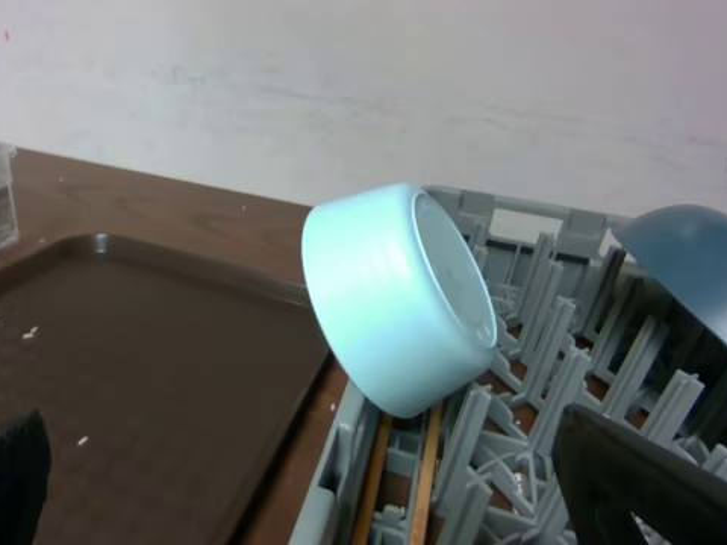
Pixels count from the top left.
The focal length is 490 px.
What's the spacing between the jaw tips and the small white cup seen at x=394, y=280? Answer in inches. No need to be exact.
about 5 inches
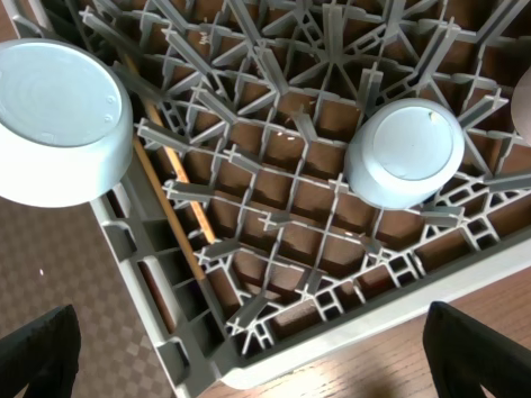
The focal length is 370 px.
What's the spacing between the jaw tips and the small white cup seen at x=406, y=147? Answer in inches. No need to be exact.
about 6 inches
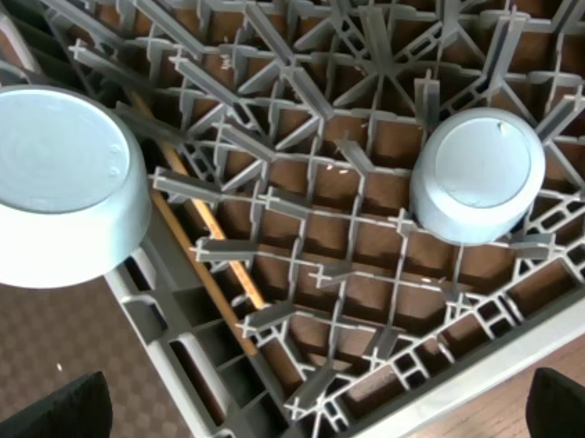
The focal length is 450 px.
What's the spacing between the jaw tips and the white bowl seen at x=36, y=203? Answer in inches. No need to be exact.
about 8 inches
